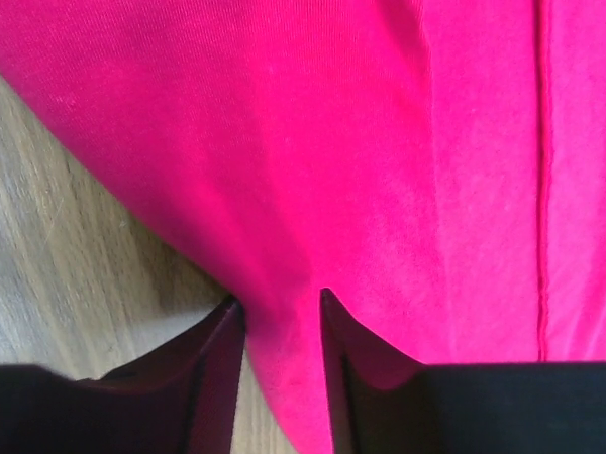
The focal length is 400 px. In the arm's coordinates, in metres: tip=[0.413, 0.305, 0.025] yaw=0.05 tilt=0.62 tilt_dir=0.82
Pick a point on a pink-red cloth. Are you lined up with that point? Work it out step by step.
Pink-red cloth: pixel (405, 155)
Going straight down, the gripper lands at: (280, 296)
Error right in the image ≈ 0.056 m
Error up in the image ≈ 0.046 m
Image right, in the arm's axes = (cos(yaw), sin(yaw)) = (cos(0.05), sin(0.05)) = (0.999, 0.050)
Image up, in the arm's axes = (-sin(yaw), cos(yaw)) = (-0.050, 0.999)
Move = error right × image right + error up × image up = 0.056 × (0.999, 0.050) + 0.046 × (-0.050, 0.999) = (0.054, 0.049) m
Target = tip + move = (0.413, 0.305) + (0.054, 0.049) = (0.467, 0.354) m
Length of the move = √(0.054² + 0.049²) = 0.073 m
Lined up (within 0.02 m)? 0.073 ≥ 0.02, so no
